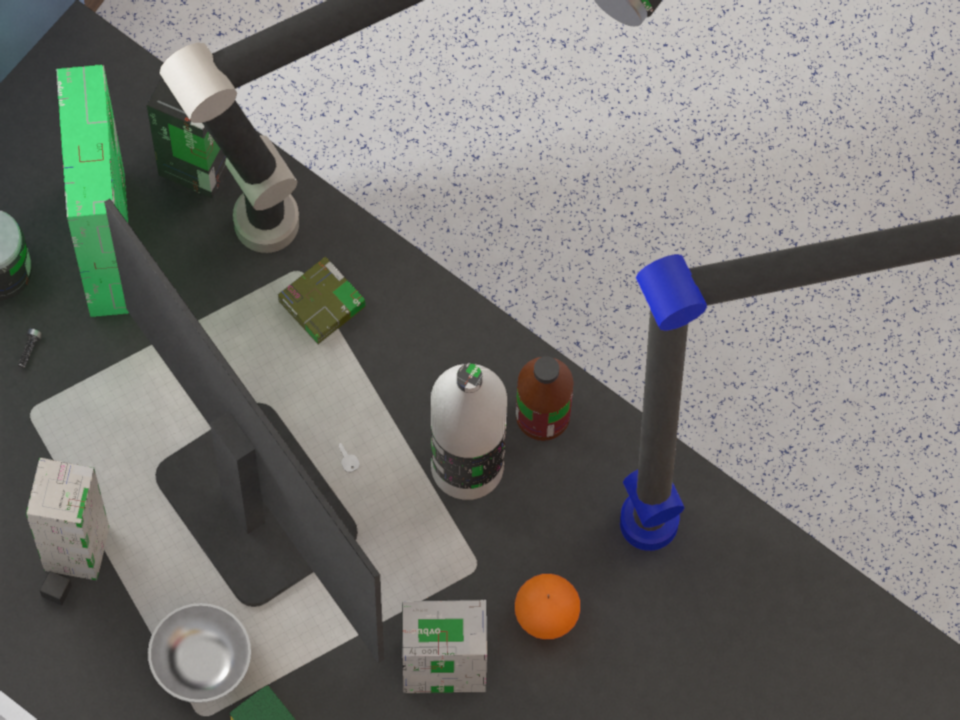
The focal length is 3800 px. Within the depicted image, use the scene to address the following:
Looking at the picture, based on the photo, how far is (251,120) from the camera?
219.81 inches

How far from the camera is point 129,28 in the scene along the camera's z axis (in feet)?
18.483

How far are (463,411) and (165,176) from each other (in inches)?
23.77

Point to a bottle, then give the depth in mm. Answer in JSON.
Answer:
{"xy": [468, 431], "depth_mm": 4363}

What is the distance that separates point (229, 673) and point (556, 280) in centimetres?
118.6

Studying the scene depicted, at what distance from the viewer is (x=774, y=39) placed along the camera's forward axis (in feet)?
18.500

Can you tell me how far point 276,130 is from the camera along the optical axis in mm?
5578

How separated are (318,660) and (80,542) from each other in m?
0.325

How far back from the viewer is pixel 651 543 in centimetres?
453.5

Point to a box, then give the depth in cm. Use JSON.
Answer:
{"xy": [321, 300], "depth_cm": 464.6}

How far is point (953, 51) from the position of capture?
221.85 inches

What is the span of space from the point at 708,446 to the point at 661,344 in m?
1.489

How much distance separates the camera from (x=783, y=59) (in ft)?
18.463

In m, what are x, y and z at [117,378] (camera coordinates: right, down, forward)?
(-0.442, 0.023, 4.635)

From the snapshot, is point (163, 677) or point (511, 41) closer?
point (163, 677)

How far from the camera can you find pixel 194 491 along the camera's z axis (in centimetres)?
457.4

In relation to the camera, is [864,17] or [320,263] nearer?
[320,263]

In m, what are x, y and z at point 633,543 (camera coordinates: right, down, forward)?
(0.184, 0.220, 4.554)
